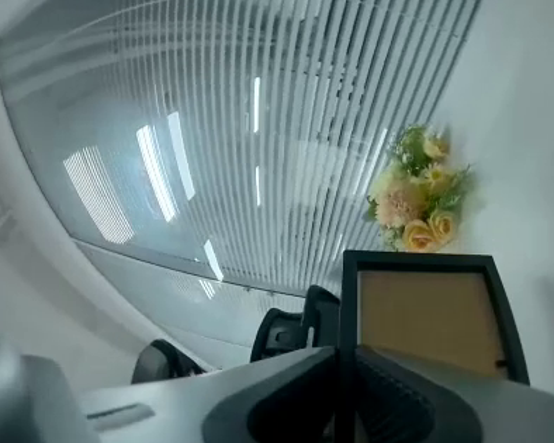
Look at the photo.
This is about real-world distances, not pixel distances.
Measured point to point, the spot at (x=242, y=138) and the spot at (x=378, y=235) are 0.455 m apart.
From where the picture was taken, the spot at (x=242, y=138) is about 0.512 m away.
The distance between the lens and the spot at (x=378, y=235) is 0.576 m.
Of the two, the spot at (x=398, y=224) and the spot at (x=232, y=172), the one nearest the camera is the spot at (x=398, y=224).
From the camera's viewpoint, the closer of the spot at (x=151, y=284) and the spot at (x=430, y=341) is the spot at (x=430, y=341).
By my estimate, the spot at (x=393, y=227) is 0.243 m from the camera.
